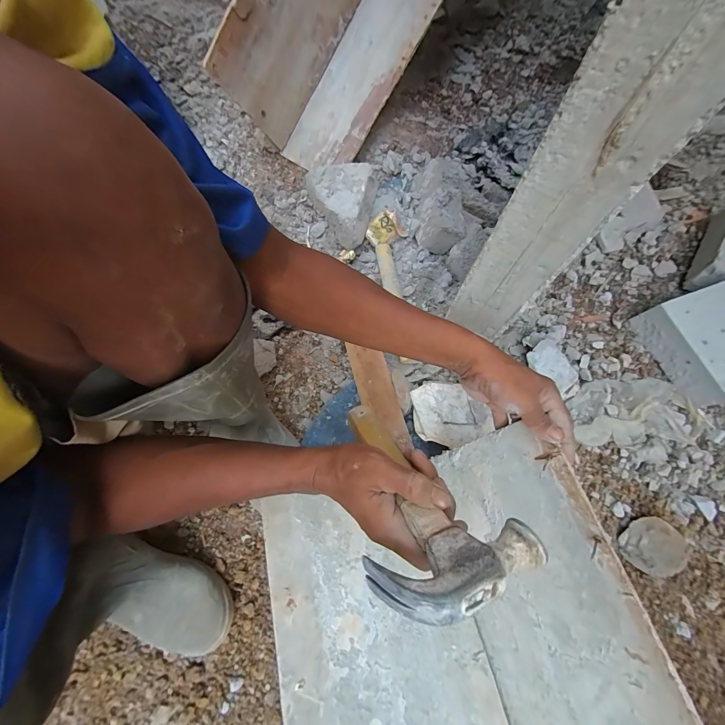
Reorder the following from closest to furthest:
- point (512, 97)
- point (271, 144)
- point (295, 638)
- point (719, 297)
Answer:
point (295, 638)
point (719, 297)
point (271, 144)
point (512, 97)

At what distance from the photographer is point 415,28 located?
2.285ft

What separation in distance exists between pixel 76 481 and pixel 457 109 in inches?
44.38

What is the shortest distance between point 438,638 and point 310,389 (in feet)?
1.336

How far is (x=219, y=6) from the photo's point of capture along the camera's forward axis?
3.304ft

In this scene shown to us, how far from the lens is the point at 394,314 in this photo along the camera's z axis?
34.2 cm

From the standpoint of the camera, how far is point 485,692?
0.372 m

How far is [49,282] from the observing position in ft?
0.438

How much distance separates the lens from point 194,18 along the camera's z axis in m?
0.955

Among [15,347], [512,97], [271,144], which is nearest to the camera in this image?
[15,347]

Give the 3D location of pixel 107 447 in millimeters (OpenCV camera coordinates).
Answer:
(-245, 82, 301)

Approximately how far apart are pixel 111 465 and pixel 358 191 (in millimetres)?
636

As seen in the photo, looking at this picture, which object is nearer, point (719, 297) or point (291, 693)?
point (291, 693)

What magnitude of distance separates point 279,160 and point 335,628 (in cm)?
95.6

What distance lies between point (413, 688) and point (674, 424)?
2.001 ft

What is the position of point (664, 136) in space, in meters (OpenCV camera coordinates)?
(0.197, -0.147, 0.204)

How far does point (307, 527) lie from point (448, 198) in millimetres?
665

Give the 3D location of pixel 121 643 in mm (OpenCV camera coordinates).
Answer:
(-345, 402, 449)

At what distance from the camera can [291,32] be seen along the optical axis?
655 millimetres

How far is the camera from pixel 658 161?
0.217 meters

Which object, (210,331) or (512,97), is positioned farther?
(512,97)

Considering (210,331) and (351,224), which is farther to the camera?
(351,224)

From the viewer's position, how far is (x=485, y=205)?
0.740m
